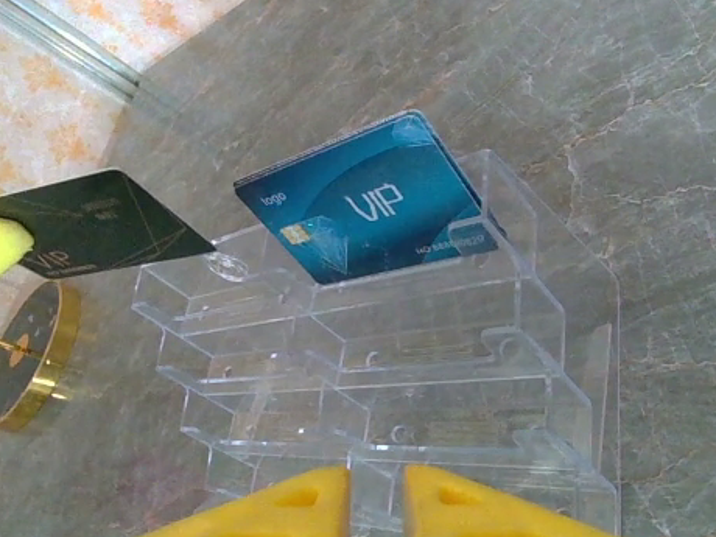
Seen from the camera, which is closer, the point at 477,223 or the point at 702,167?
the point at 477,223

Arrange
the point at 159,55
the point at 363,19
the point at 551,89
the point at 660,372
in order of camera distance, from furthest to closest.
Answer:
1. the point at 159,55
2. the point at 363,19
3. the point at 551,89
4. the point at 660,372

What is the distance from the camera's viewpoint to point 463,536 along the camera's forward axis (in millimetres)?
69

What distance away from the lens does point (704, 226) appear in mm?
221

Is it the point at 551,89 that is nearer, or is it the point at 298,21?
the point at 551,89

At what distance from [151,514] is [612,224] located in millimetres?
322

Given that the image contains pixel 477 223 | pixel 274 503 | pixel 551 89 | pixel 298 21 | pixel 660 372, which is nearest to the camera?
pixel 274 503

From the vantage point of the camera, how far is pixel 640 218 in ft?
0.788

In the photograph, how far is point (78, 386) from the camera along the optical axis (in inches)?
21.17

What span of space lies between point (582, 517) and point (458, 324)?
79 millimetres

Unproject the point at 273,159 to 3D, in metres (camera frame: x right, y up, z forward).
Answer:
(-0.065, 0.083, 0.468)

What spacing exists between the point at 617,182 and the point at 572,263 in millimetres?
40

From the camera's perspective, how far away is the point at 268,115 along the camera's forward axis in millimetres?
503

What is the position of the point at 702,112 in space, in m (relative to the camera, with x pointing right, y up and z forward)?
(0.139, 0.063, 0.240)

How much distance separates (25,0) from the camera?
0.756 meters

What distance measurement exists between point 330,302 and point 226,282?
0.067 meters

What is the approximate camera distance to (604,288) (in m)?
0.238

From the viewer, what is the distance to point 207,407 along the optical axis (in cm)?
39.0

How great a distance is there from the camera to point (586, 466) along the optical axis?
20.6cm

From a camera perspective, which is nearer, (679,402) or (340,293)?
(679,402)

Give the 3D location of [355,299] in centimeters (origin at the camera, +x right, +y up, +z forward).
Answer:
(-0.1, -1.2, 23.1)

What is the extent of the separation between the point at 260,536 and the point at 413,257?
15.2 cm

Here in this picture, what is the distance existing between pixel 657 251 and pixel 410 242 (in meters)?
0.099
